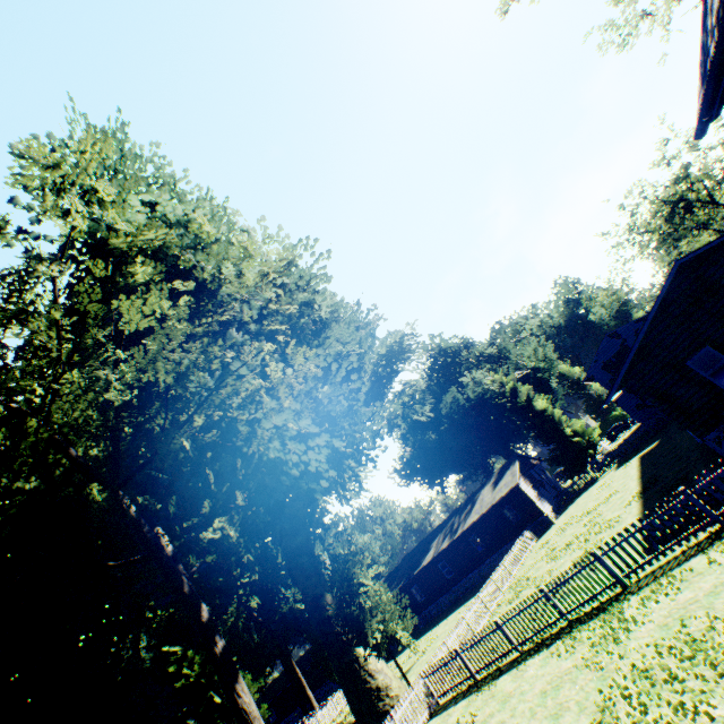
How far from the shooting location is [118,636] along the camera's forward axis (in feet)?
81.2

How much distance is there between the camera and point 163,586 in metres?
13.1

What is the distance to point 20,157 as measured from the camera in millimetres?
9195

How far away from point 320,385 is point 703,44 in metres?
19.1

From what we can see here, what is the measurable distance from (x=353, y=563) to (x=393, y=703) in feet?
23.6

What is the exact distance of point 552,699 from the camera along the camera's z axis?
973 cm

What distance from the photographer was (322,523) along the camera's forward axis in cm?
3825

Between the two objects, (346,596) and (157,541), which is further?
(346,596)

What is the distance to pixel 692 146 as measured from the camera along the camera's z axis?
40250 millimetres

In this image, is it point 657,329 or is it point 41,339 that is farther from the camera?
point 657,329

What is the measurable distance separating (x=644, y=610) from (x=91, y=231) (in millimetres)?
24766

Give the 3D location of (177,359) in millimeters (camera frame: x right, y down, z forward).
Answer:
(-4686, -72, 9172)

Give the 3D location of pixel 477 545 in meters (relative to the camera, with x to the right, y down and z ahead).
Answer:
(13.07, 20.73, 40.81)

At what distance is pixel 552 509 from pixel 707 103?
36605 millimetres

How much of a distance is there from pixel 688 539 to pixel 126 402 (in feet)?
55.7

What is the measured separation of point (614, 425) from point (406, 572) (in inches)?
1566

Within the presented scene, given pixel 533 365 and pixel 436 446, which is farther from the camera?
pixel 533 365

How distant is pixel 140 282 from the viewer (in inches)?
393

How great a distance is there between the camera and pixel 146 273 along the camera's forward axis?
992cm

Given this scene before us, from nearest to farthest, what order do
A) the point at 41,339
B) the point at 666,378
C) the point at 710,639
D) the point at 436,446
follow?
1. the point at 710,639
2. the point at 41,339
3. the point at 666,378
4. the point at 436,446

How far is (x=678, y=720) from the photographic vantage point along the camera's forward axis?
6324mm

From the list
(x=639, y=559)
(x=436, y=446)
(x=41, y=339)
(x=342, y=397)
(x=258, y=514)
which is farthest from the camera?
(x=436, y=446)

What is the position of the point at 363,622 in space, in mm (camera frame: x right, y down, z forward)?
(89, 13663, 18969)
